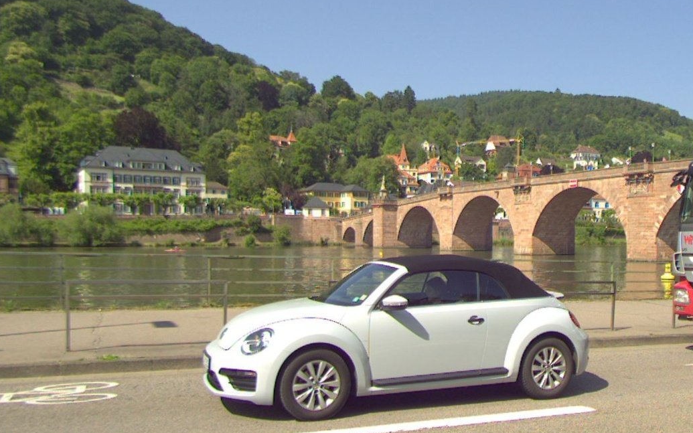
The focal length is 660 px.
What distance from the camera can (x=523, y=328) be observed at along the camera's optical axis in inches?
264

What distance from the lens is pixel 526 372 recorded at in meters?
6.71

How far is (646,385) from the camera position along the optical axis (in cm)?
717

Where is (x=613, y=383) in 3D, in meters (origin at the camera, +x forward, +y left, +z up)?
(7.26, -3.11, -1.86)

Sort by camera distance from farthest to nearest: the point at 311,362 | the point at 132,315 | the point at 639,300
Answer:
the point at 639,300 → the point at 132,315 → the point at 311,362

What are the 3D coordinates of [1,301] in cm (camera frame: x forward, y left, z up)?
(1311, 628, -154)

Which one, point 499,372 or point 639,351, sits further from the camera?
point 639,351

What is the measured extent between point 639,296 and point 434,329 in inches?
520

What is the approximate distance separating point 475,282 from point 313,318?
2.74 metres

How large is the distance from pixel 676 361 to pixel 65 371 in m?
7.90

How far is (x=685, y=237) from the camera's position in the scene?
32.2 ft

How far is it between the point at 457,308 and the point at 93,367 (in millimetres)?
4609

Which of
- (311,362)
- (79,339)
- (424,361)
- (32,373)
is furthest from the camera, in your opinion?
(79,339)

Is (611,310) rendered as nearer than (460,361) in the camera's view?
No

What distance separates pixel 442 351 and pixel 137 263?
344 inches

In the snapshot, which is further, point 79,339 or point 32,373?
point 79,339

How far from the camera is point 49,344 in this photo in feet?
30.5

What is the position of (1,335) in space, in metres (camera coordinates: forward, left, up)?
(9.95, 4.77, -1.62)

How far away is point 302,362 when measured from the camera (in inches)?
235

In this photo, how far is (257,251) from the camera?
570 inches

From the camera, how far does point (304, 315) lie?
6.11 metres

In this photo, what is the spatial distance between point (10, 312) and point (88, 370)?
15.8 ft

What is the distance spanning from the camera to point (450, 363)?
644 centimetres
